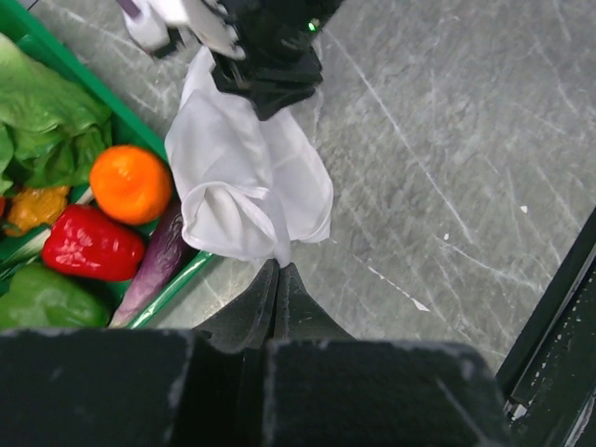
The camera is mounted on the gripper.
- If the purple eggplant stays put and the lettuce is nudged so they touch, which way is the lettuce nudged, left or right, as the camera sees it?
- Right.
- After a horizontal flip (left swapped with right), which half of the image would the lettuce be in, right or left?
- Right.
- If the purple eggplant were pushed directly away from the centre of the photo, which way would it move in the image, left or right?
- Left.
